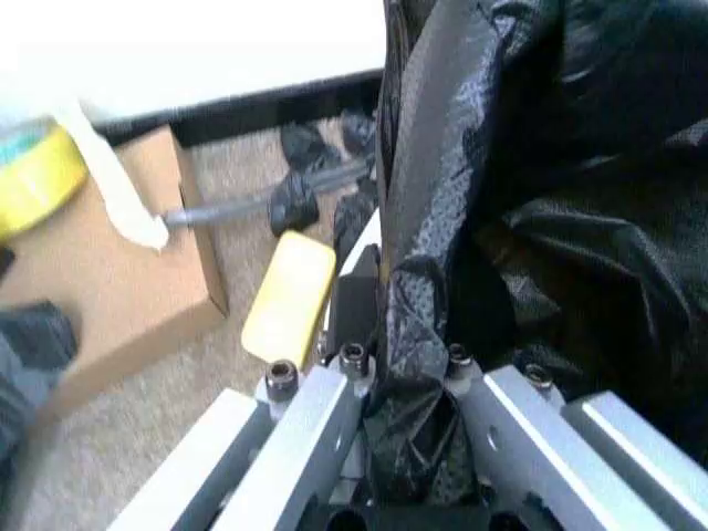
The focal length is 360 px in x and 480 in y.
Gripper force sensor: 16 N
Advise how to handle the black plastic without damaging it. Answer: Grip gently and avoid tearing it.
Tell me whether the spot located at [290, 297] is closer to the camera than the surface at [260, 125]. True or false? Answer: True
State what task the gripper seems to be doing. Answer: It seems to be gripping and moving a piece of black plastic, possibly a bag.
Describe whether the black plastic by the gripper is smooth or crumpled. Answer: The black plastic is crumpled and creased.
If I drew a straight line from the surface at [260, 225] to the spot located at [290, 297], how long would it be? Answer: Roughly 9.3 centimeters
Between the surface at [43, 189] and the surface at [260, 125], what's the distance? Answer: Roughly 23.5 centimeters
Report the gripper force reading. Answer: 16 N
